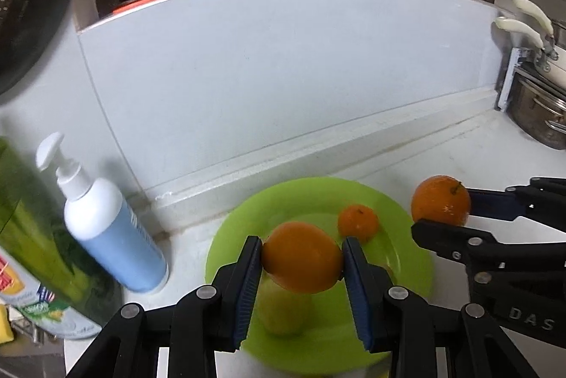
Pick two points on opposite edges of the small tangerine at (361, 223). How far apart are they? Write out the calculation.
Physical size ~ 4.5 cm
Opposite edges: (337, 217), (380, 229)
Size in pixels = sqrt((380 - 337)**2 + (229 - 217)**2) = 45 px
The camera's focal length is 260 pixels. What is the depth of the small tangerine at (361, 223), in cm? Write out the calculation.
Distance = focal length * physical size / size in pixels = 260 * 4.5 / 45 = 26.0 cm
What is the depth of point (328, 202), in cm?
30.2
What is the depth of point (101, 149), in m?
0.205
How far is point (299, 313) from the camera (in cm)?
18.0
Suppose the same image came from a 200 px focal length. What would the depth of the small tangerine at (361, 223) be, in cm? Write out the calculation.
Distance = focal length * physical size / size in pixels = 200 * 4.5 / 45 = 20.0 cm
